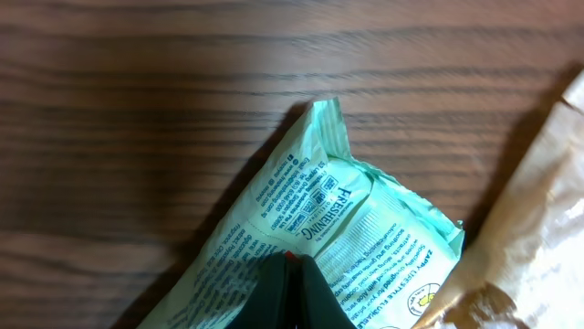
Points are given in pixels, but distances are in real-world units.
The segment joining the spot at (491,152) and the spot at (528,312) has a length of 6 cm.
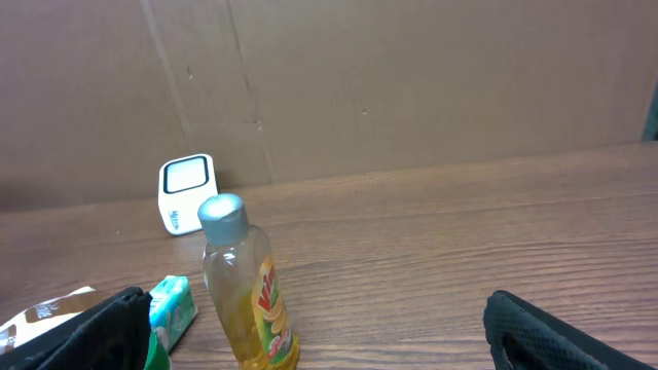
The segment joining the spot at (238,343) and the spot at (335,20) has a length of 48 cm.
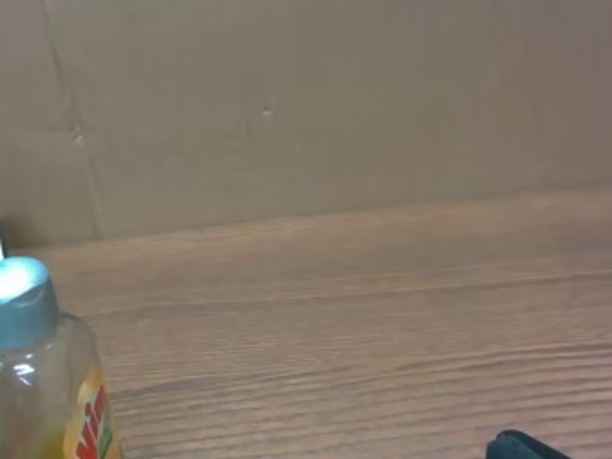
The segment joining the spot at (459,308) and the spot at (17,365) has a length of 34 cm.
